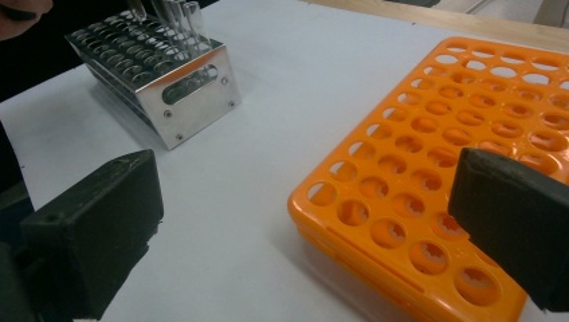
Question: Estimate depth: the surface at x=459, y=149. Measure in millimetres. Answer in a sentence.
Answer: By my estimate, the surface at x=459, y=149 is 187 mm from the camera.

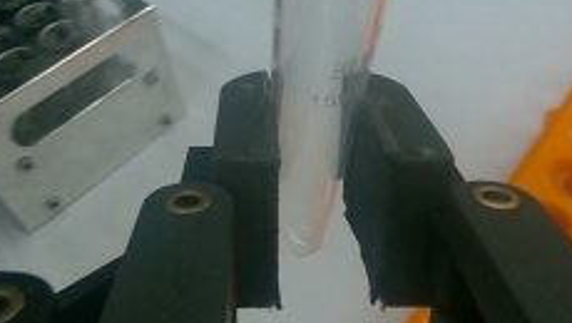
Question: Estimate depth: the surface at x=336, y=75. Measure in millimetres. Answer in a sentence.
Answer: By my estimate, the surface at x=336, y=75 is 79 mm from the camera.

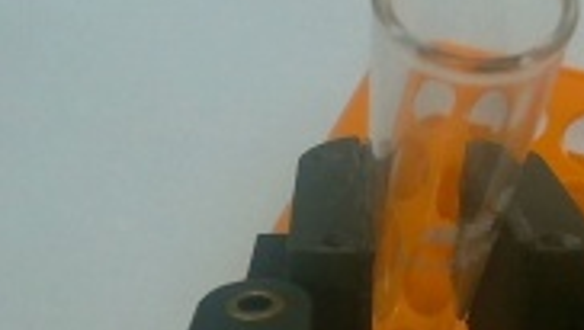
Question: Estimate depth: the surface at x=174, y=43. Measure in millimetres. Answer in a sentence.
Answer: By my estimate, the surface at x=174, y=43 is 283 mm from the camera.

